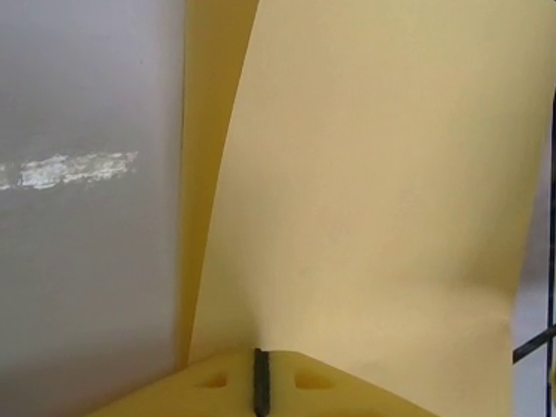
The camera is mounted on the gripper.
**Question:** For this image, is the surface at (242, 108) less than 0.2 m away from the camera? True or false?
**Answer:** True.

**Question:** How far does the camera sit from the surface at (440, 344)? Reply in plain English.
**Answer:** Somewhere near 0.135 m.

**Question:** Who's farther from the camera here, the surface at (419, 377) or the surface at (193, 42)? Reply in plain English.
**Answer:** The surface at (419, 377) is deeper.

**Question:** How far into the scene is the surface at (435, 296), counting from the camera? Reply in plain English.
**Answer:** 0.131 m or so.

